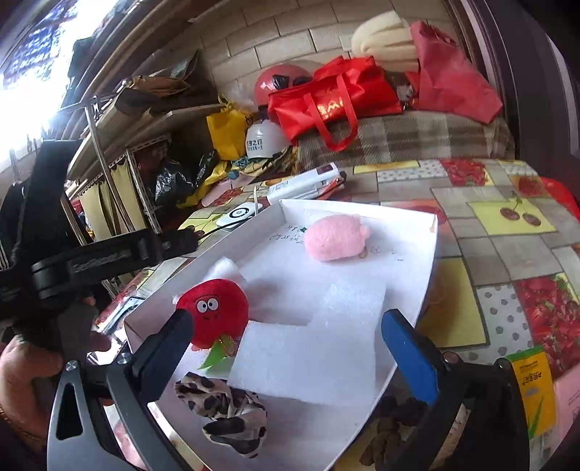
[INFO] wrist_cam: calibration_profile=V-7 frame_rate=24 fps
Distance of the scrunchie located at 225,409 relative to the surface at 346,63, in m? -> Approximately 0.810 metres.
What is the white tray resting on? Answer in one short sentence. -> The white tray is on a table with a patterned, patchwork-style cover.
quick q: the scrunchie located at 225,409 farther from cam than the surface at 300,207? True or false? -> False.
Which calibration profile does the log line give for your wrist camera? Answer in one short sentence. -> The calibration profile is V-7.
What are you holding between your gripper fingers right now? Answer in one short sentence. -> Nothing is held between the gripper fingers.
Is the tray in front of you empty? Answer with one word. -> No
